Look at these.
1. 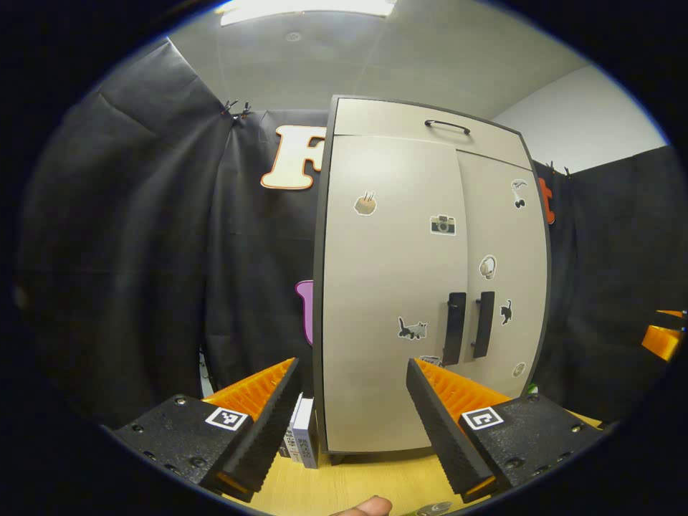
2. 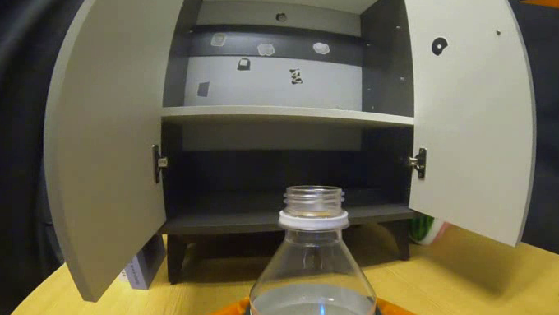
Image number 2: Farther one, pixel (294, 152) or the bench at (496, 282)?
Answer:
That's pixel (294, 152).
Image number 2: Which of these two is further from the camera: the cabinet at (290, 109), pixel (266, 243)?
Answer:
The farther one is pixel (266, 243).
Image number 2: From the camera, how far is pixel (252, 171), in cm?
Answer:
65.2 cm from the camera.
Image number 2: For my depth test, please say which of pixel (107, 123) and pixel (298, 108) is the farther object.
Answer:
Pixel (298, 108), it's more distant.
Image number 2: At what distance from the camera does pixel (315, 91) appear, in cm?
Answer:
Looks like 68.7 cm.
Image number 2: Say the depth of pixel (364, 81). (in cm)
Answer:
That's 68.6 cm.
